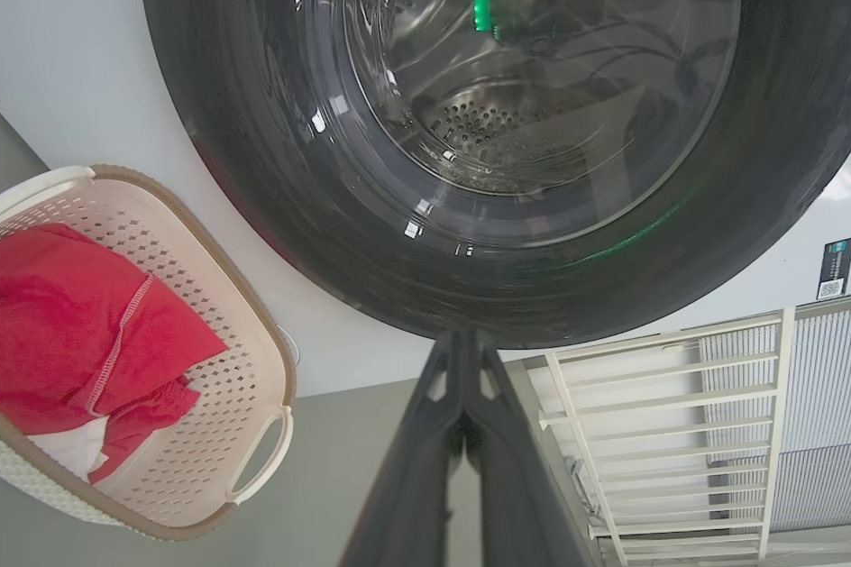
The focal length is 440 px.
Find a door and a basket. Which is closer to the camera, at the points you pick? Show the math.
Door: at (318, 225), depth ≈ 38.1 cm
Basket: at (169, 467), depth ≈ 42.6 cm
Depths: 38.1 < 42.6
Closer: door
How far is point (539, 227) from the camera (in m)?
0.40
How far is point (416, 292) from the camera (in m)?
0.41
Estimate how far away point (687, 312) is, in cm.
44.1
